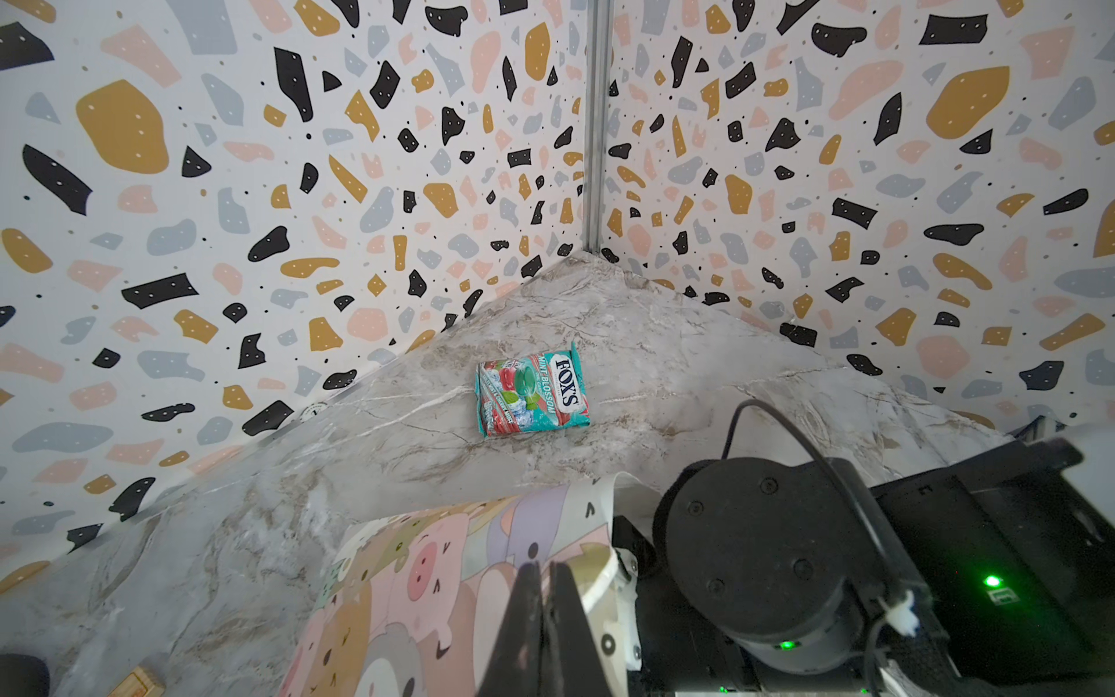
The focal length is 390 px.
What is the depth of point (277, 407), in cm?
53.6
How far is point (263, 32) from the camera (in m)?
0.371
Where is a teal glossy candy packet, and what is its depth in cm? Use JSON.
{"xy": [532, 388], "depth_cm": 51.5}
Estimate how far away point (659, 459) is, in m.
0.472
